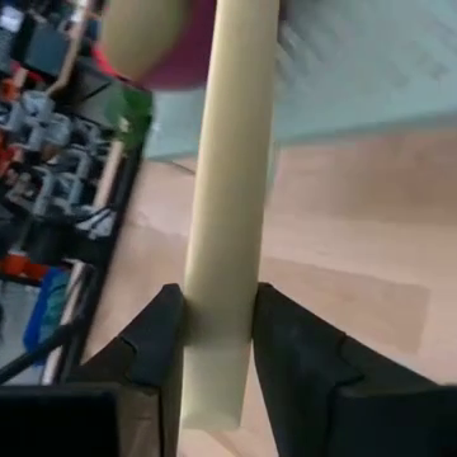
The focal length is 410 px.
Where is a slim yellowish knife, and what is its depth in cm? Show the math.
Pixel: (226, 202)
Endpoints: (193, 210), (263, 218)
Apparent size = √((263 − 193)² + (218 − 210)²) = 70 px
Physical size ≈ 1.7 cm
Distance from the camera = focal length × physical size / apparent size = 410 × 1.7 / 70 = 10.0 cm
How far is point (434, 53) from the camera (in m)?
0.17
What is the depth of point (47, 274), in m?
2.74
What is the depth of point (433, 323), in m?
0.28
